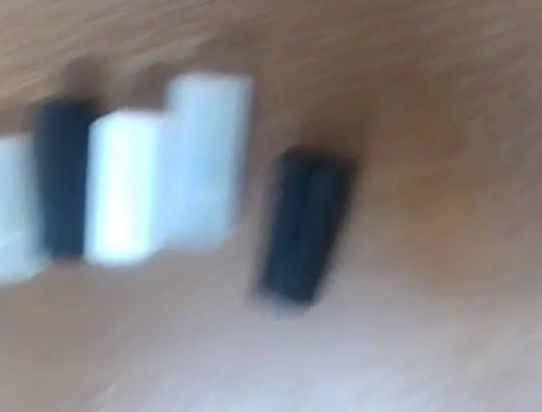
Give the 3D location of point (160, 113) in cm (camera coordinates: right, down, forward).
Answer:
(-2.6, -2.1, 15.3)

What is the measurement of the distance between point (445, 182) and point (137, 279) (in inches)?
3.04

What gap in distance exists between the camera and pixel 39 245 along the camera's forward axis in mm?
156

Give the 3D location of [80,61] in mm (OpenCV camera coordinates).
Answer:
(-47, -35, 156)

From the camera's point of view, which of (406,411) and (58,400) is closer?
(406,411)

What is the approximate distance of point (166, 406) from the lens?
0.17m

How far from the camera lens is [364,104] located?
142 mm

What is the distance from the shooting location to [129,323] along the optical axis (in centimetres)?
16.3

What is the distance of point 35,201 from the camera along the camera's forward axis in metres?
0.16

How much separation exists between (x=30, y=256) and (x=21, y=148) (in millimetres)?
28

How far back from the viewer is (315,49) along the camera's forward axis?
5.61 inches

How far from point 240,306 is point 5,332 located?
7.1 centimetres

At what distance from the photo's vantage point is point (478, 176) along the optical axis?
0.452 feet

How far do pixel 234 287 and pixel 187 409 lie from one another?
3.6 cm

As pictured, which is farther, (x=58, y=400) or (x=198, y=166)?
(x=58, y=400)

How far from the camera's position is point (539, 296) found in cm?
13.8

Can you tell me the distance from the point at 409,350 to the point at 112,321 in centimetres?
7.4

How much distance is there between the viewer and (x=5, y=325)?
17.4 centimetres

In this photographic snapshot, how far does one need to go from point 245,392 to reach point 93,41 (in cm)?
9.4

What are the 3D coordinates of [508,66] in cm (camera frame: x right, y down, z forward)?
(5.2, -2.8, 13.3)
